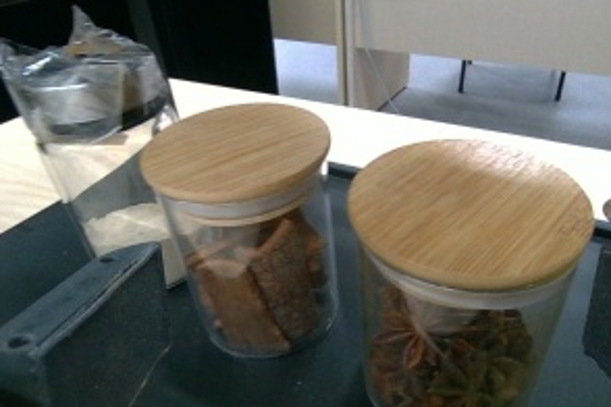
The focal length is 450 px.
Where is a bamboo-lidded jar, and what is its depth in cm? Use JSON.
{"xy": [470, 214], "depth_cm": 12.3}
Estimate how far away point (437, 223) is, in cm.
12.1
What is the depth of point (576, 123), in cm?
179.3
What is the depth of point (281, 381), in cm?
18.4
